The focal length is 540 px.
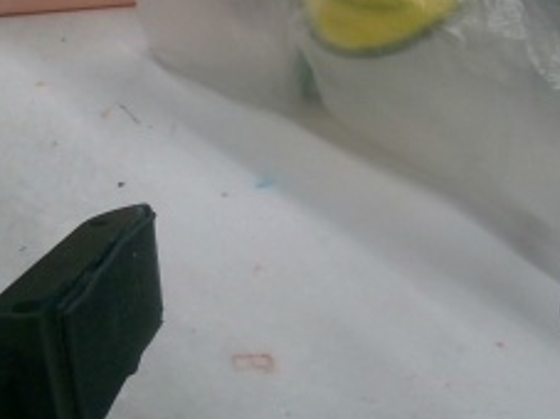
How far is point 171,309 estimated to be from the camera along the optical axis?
194 millimetres

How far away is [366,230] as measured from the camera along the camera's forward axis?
250 mm

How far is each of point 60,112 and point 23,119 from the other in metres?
0.018

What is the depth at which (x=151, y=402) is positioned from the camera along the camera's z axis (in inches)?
6.48

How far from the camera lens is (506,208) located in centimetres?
28.6

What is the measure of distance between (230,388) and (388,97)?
0.568ft

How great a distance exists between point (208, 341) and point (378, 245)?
95mm

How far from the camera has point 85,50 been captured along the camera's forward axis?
0.343 metres

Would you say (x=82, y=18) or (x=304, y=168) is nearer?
(x=304, y=168)

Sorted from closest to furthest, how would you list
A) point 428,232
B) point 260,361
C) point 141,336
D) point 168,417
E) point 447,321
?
point 141,336 < point 168,417 < point 260,361 < point 447,321 < point 428,232

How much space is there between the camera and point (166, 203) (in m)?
0.240

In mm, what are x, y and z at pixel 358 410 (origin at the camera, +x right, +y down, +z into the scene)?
(26, 66, 174)

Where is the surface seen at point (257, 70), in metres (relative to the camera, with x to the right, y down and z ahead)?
(-0.013, -0.085, 0.331)

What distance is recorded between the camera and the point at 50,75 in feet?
1.014

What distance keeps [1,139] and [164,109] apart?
83 millimetres

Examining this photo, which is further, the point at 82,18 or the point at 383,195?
the point at 82,18

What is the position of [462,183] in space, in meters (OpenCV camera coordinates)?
(0.102, -0.015, 0.294)

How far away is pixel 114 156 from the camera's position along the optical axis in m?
0.260

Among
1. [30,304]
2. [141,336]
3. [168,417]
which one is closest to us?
[30,304]

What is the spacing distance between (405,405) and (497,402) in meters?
0.036

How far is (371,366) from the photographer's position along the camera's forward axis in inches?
7.45

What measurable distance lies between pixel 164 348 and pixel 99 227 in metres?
0.098
